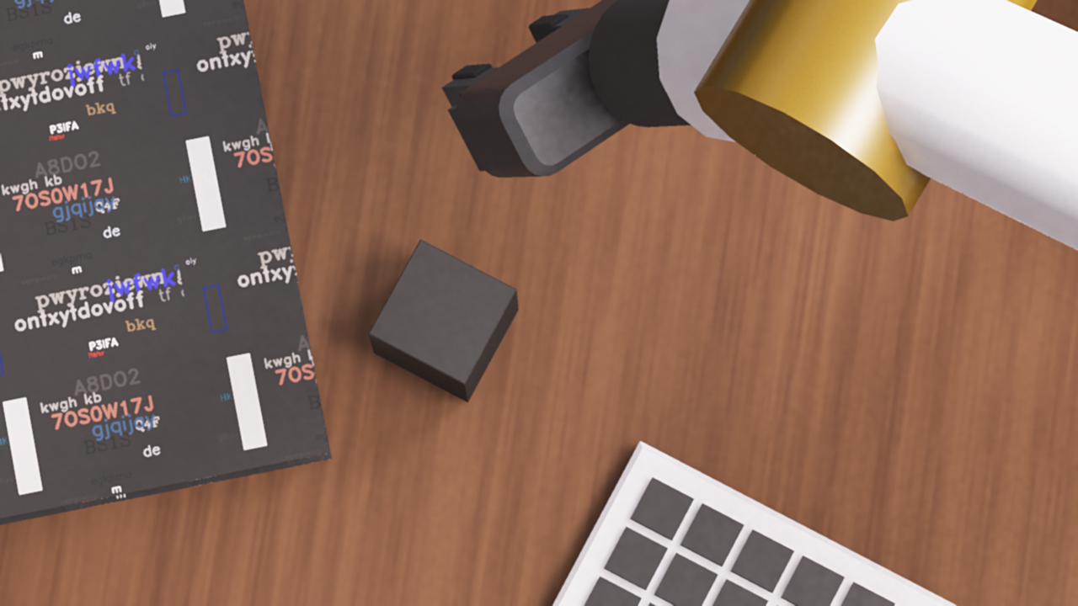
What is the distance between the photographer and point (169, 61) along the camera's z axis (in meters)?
1.408

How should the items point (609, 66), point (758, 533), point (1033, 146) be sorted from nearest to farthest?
point (1033, 146), point (609, 66), point (758, 533)

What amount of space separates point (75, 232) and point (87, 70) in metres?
0.057

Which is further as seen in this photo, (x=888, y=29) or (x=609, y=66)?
(x=609, y=66)

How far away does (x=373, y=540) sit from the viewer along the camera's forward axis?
54.65 inches

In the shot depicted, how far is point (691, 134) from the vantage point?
1414 millimetres

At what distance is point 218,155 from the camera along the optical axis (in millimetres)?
1401

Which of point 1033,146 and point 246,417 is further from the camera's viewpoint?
point 246,417

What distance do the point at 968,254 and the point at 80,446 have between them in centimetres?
31.1

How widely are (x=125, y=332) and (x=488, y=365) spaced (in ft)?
0.408

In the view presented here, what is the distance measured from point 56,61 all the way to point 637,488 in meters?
0.250

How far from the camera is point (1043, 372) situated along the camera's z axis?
4.581 ft

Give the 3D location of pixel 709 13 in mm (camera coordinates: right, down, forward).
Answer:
(48, -81, 1145)

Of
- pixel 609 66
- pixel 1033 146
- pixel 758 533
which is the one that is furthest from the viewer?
pixel 758 533

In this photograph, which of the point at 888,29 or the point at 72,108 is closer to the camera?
the point at 888,29

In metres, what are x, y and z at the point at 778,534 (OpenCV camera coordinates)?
(0.081, 0.078, 1.373)

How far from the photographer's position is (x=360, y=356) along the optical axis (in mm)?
1400

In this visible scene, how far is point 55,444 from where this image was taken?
1382mm

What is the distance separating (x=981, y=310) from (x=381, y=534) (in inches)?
8.65

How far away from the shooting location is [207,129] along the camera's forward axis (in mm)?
1403

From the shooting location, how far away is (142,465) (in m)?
1.381

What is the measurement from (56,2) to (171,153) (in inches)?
2.65

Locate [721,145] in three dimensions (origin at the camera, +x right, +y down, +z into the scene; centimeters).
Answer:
(6.3, -5.5, 141.3)
